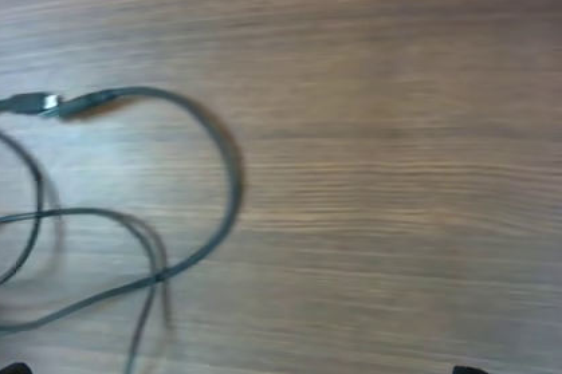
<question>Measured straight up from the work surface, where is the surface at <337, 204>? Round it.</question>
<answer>~0.00 m</answer>
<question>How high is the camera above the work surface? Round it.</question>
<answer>~0.24 m</answer>
